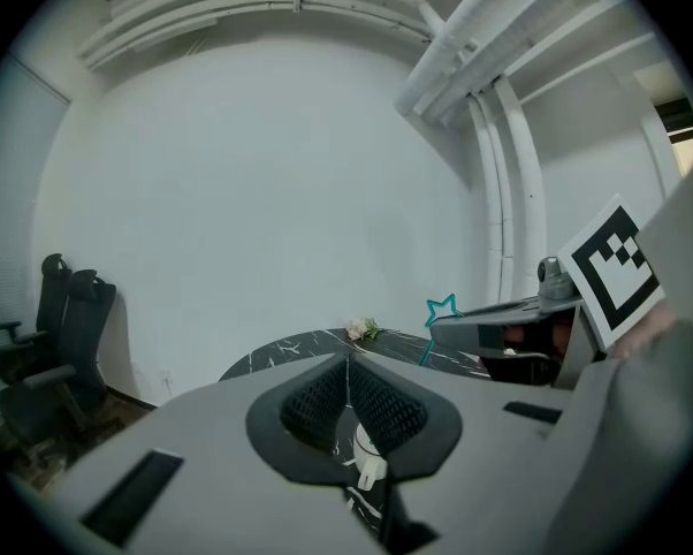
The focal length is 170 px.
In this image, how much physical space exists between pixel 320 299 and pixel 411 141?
110.2cm

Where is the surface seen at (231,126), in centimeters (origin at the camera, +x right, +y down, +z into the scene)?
(-62.0, -80.6, 64.7)

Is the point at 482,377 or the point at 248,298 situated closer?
the point at 482,377

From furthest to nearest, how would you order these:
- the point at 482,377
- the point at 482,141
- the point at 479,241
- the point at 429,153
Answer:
the point at 479,241, the point at 429,153, the point at 482,141, the point at 482,377

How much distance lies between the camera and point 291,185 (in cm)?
75.9

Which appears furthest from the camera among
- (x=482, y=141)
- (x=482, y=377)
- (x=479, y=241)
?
(x=479, y=241)

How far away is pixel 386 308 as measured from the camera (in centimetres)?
92.4

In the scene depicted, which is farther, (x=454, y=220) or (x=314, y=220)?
(x=454, y=220)

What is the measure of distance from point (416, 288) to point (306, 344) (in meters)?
0.658

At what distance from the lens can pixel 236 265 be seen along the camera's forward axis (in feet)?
2.421

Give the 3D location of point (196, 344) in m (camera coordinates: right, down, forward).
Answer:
(-0.773, 0.357, 0.715)

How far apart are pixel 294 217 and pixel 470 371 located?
0.939m

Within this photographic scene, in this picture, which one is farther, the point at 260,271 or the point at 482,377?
the point at 260,271

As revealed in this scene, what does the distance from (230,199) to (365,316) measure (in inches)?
34.90

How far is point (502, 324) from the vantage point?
97 millimetres

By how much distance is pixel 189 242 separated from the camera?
0.671 meters

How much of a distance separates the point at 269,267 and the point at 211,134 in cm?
82.5

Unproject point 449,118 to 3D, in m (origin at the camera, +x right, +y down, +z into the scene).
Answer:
(0.761, -1.166, 0.883)

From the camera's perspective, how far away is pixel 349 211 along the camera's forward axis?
2.732ft

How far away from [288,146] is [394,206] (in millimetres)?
641

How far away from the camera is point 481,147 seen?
651 millimetres

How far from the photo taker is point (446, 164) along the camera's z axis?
953 mm

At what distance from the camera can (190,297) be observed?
69.5cm
